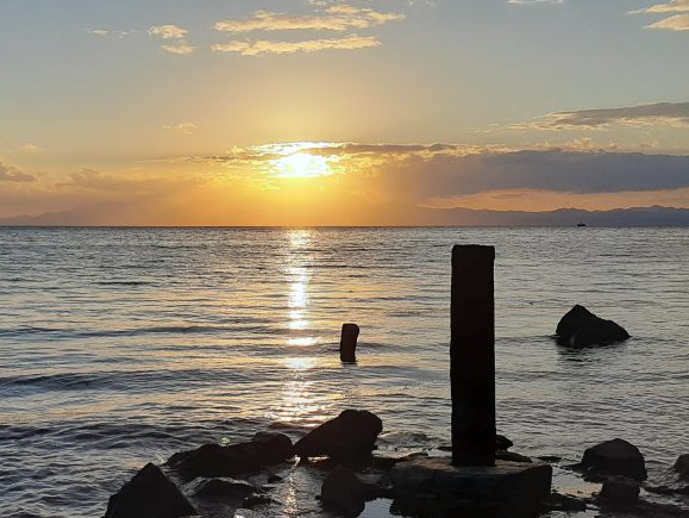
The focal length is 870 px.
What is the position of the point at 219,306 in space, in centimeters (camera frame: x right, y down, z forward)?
(-596, 228, 4091)

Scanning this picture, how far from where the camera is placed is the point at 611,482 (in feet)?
38.2

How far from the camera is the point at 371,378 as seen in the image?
2150 centimetres

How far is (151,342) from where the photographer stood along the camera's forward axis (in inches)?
1066

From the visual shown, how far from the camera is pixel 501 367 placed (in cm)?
2289

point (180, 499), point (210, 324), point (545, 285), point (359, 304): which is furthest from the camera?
point (545, 285)

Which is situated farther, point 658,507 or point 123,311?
point 123,311

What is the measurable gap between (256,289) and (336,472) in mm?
42202

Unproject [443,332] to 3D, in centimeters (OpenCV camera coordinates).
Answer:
(342, 261, 3064)

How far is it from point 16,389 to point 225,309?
69.0 feet

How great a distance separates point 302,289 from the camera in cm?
5425

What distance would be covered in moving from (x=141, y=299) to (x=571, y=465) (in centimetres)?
3372

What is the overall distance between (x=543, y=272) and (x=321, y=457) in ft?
201

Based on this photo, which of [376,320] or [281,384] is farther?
[376,320]

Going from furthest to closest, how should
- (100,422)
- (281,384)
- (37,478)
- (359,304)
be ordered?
(359,304) > (281,384) > (100,422) > (37,478)

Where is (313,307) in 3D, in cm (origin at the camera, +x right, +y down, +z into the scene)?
(-150, 235, 4129)

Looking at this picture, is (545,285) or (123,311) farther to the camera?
(545,285)

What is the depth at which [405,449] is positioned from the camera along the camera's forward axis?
552 inches

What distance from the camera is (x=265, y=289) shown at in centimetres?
5357

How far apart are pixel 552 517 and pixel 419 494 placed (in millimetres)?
1667

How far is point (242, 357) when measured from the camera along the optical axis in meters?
24.3

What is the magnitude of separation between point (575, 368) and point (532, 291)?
95.0 ft

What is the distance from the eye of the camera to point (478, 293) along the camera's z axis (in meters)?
11.9
